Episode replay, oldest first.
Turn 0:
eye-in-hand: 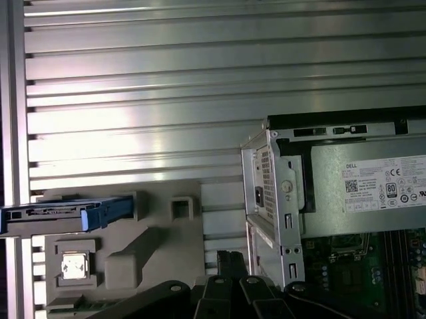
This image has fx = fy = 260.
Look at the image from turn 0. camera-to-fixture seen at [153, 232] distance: 14 in
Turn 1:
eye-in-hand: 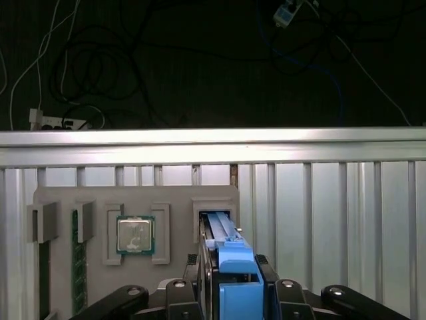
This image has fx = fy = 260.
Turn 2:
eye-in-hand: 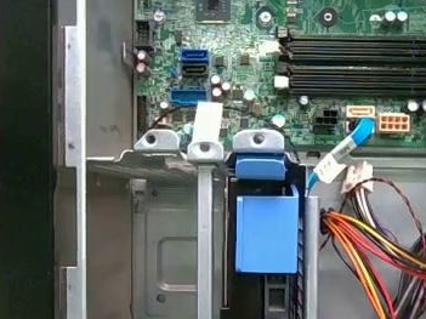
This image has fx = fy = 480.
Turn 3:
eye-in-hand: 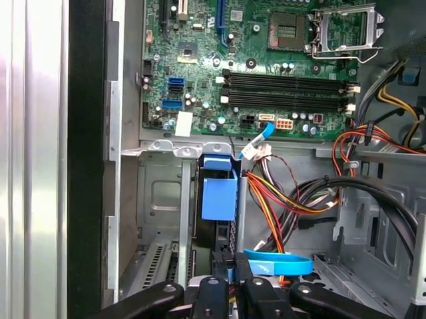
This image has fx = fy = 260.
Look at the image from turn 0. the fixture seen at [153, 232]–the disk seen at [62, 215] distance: 6 in
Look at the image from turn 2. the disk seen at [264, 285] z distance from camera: 6 in
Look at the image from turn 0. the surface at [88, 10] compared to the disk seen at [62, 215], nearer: the disk seen at [62, 215]
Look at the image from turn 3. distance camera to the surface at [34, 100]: 12 in
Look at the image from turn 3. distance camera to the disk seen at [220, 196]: 6 in
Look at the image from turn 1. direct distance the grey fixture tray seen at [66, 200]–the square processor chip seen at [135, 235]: 3 in
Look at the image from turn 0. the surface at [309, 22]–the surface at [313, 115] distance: 10 in
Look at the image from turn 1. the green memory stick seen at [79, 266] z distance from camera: 10 in
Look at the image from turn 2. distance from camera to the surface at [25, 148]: 6 in
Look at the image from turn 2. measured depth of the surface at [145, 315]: 13 in
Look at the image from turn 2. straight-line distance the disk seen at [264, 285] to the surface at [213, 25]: 8 in
